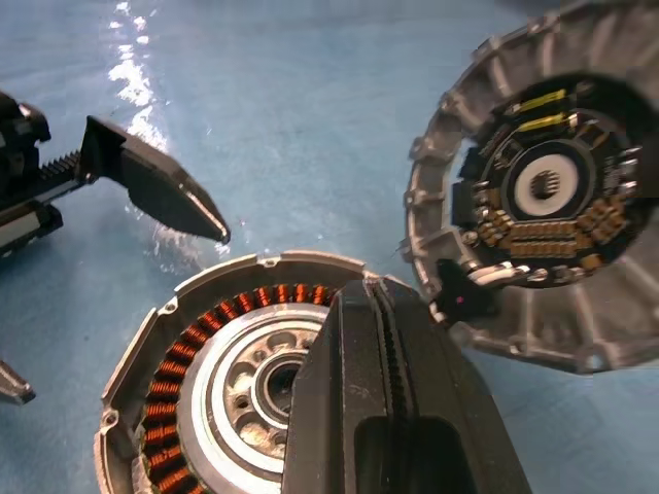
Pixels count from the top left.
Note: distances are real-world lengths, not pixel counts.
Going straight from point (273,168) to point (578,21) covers 16.2 centimetres.
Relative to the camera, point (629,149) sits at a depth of 8.7 centimetres.
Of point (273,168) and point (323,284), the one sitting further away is point (273,168).
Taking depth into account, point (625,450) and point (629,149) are 9.8 centimetres apart.
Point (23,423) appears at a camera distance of 13.1 centimetres.
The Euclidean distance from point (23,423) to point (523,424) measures 16.3 centimetres.
